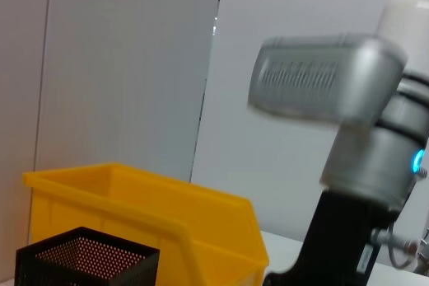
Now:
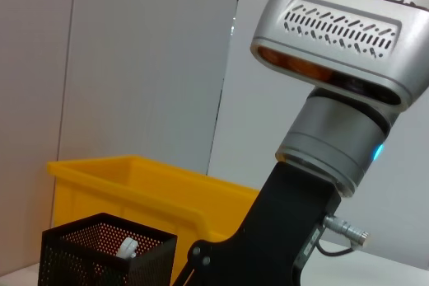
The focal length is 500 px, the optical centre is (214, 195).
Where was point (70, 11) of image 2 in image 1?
[44, 16]
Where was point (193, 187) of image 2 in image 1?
[176, 195]
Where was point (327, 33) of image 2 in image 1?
moved
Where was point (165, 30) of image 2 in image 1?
[145, 34]
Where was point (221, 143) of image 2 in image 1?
[205, 147]
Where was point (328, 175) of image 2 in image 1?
moved
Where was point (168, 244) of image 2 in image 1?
[150, 259]
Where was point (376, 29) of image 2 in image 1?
moved
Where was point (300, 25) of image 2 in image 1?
moved
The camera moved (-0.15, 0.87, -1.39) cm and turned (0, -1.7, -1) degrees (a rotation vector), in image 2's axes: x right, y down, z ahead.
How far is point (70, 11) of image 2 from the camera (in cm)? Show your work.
Same point in image 1: (44, 16)
Lens distortion: small
With the camera's turn undone = (44, 16) rotated by (0, 1.7, 1) degrees = (63, 15)
Disparity in x = 63 - 70 = -7 px, too small to triangulate
Depth ≈ 50.5 cm
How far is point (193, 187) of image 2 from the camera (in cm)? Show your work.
Same point in image 1: (176, 195)
Lens distortion: small
With the camera's turn undone = (176, 195) rotated by (0, 1.7, 1) degrees = (191, 194)
Disparity in y = 194 - 187 = 7 px, too small to triangulate
Depth ≈ 57.0 cm
